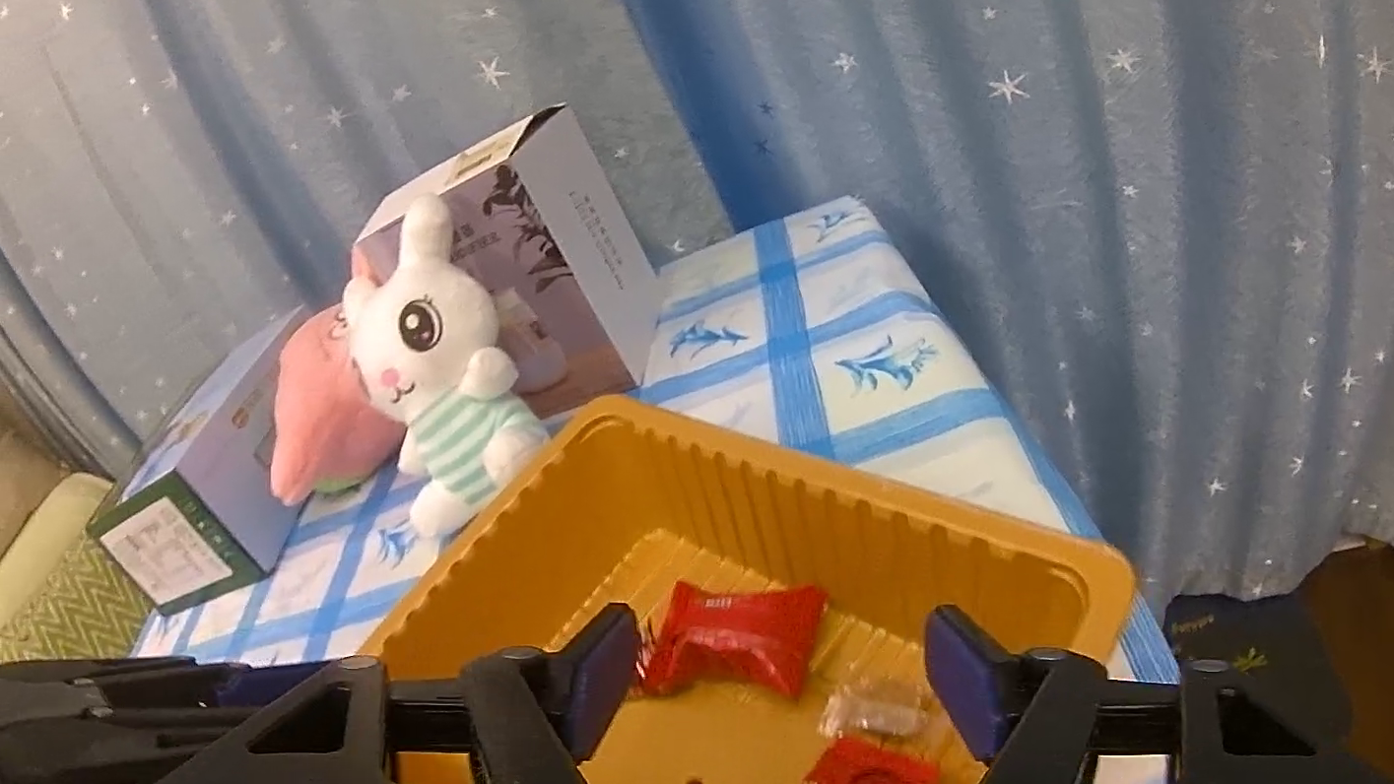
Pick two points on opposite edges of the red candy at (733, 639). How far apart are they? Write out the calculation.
True size ≈ 6.5 cm
Endpoints: (658, 637), (814, 643)
Apparent size = √((814 − 658)² + (643 − 637)²) = 156 px
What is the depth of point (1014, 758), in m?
0.07
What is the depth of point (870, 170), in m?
0.61
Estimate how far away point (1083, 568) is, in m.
0.21
